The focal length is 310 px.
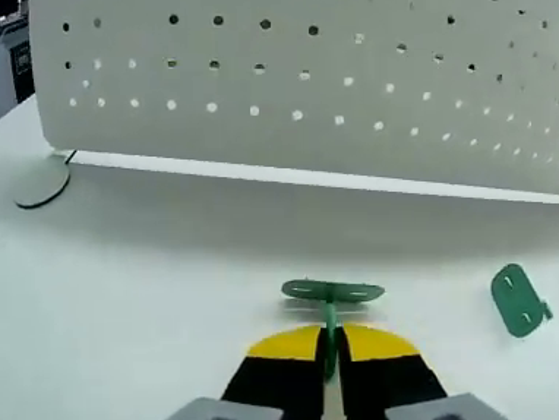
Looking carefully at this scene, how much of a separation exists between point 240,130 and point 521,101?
0.201m

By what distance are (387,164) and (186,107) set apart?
13.7 cm

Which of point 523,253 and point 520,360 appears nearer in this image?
point 520,360

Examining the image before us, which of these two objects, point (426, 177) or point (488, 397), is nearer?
point (488, 397)

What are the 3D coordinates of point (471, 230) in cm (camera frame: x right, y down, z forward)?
(13.4, 1.7, 18.7)

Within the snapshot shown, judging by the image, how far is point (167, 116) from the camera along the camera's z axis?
7.01 inches

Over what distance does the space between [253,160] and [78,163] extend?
0.139 m

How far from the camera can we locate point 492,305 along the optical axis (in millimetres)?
139

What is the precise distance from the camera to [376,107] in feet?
0.568

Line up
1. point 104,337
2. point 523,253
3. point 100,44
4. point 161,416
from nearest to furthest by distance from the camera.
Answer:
1. point 161,416
2. point 104,337
3. point 100,44
4. point 523,253

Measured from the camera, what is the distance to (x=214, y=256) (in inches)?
6.13

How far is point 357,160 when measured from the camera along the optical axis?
0.199 metres

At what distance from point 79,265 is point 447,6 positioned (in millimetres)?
245

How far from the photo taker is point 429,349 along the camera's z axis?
0.399ft

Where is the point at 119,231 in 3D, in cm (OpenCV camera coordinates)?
(-9.1, 1.4, 15.9)

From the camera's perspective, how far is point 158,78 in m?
0.161

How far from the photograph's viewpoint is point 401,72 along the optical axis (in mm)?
157

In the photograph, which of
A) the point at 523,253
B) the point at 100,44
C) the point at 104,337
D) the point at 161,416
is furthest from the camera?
the point at 523,253

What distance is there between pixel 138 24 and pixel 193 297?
5.82 inches

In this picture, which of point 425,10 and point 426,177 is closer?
point 425,10

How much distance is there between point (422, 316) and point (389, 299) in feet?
0.063

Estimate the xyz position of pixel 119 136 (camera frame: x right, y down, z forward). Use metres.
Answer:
(-0.111, -0.046, 0.187)

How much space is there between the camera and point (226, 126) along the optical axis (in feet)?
0.601
